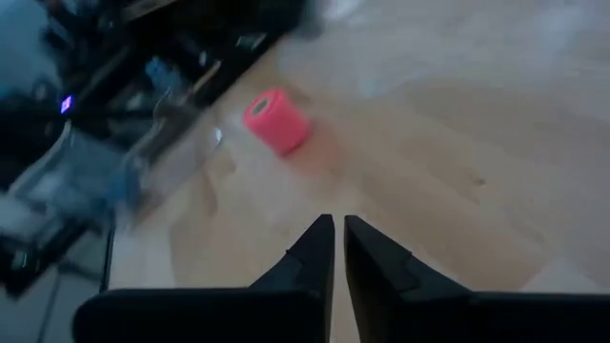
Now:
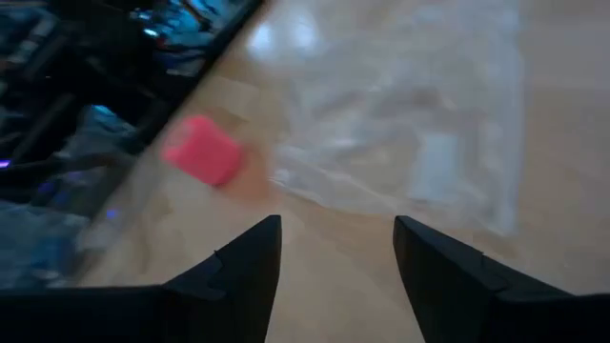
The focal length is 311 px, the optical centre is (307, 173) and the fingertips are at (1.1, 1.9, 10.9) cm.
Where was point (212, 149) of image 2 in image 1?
[289, 122]
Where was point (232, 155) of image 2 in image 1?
[301, 130]
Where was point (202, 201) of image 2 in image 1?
[267, 165]
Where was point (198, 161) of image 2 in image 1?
[276, 131]
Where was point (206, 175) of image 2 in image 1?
[278, 146]
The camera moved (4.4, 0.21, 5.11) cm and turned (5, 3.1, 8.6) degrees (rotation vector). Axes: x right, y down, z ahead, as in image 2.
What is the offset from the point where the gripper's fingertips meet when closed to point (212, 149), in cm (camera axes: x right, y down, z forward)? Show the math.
In image 1: (289, 122)
Lens distortion: small
Without the rotation = (289, 122) rotated by (-5, -3.1, -8.6) degrees = (267, 154)
Parallax in x = 267 − 212 = 55 px
Pixels from centre = 267 − 307 = -40 px
Depth = (focal length × move right − pixels from centre × move ahead) / parallax = (311 × 4.4 − (-40) × 5.11) / 55 = (1368.4 − (-204.4)) / 55 = 1572.8 / 55 = 28.6 cm
Right of the camera = (x − centre x) × depth / focal length = (212 − 307) × 28.6 / 311 = -8.7 cm
Down from the camera = (y − centre y) × depth / focal length = (149 − 173) × 28.6 / 311 = -2.2 cm
Offset = (right, down, depth) − fingertips = (-8.7, -2.2, 28.6) − (1.1, 1.9, 10.9) = (-9.8, -4.1, 17.7) cm
Between the fingers? no
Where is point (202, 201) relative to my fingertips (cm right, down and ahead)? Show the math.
In image 1: (267, 165)
Lens distortion: small
Without the rotation = (267, 165) rotated by (-5, -3.1, -8.6) degrees = (251, 200)
Parallax in x = 251 − 202 = 49 px
Pixels from centre = 251 − 307 = -56 px
Depth = (focal length × move right − pixels from centre × move ahead) / parallax = (311 × 4.4 − (-56) × 5.11) / 49 = (1368.4 − (-286.16)) / 49 = 1654.56 / 49 = 33.8 cm
Right of the camera = (x − centre x) × depth / focal length = (202 − 307) × 33.8 / 311 = -11.4 cm
Down from the camera = (y − centre y) × depth / focal length = (201 − 173) × 33.8 / 311 = 3.0 cm
Offset = (right, down, depth) − fingertips = (-11.4, 3.0, 33.8) − (1.1, 1.9, 10.9) = (-12.5, 1.1, 22.9) cm
Between the fingers? no
